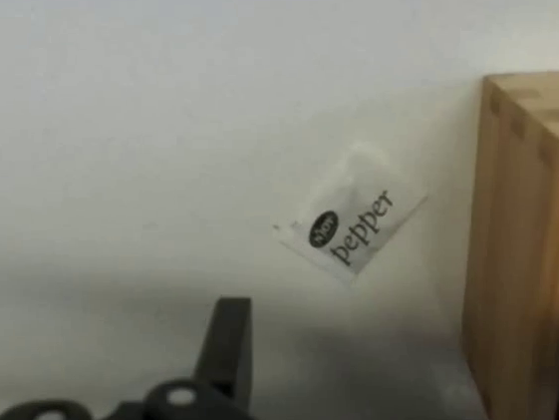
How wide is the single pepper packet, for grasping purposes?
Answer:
38 mm
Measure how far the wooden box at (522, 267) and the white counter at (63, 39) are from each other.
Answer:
129 mm
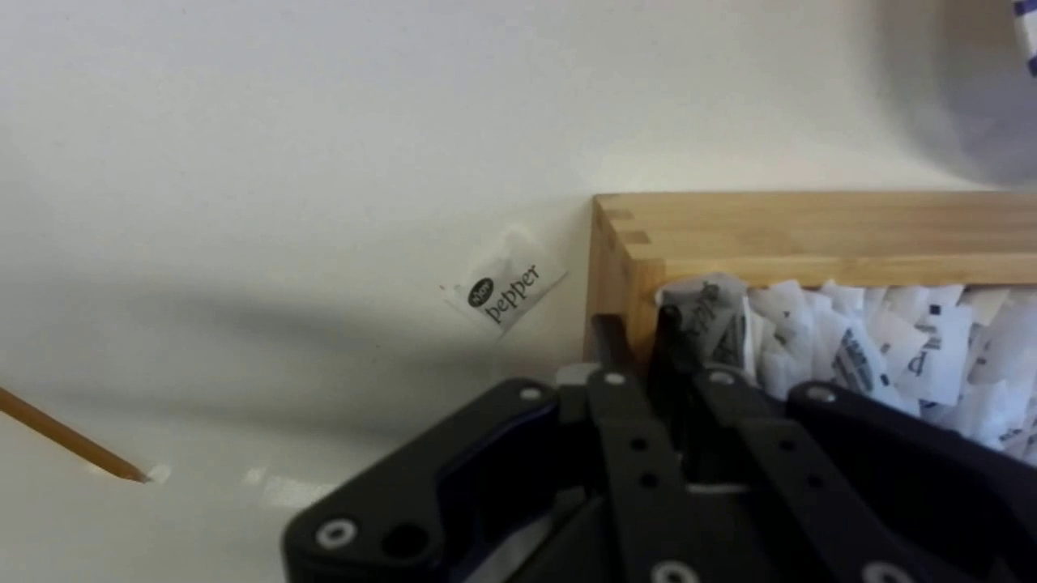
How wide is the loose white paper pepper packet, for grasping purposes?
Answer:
38 mm
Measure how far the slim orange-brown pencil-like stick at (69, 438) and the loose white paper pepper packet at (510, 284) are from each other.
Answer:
179 mm
